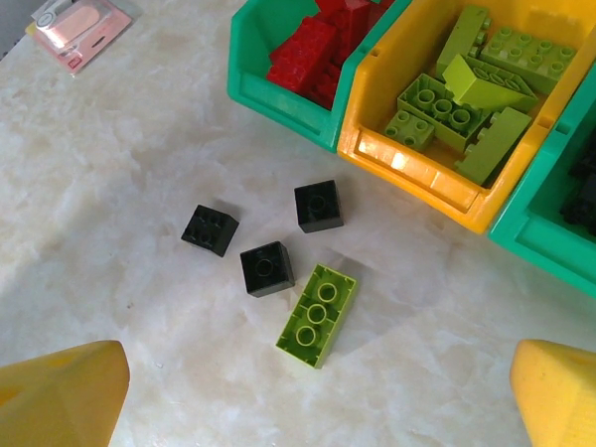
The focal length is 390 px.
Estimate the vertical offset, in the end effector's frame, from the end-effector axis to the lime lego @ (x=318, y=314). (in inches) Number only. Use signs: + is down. 4.3
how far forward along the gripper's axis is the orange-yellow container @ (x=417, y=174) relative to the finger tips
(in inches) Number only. 7.1
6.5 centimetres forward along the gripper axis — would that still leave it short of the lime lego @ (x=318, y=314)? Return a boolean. True
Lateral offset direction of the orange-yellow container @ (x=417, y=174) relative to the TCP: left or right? right
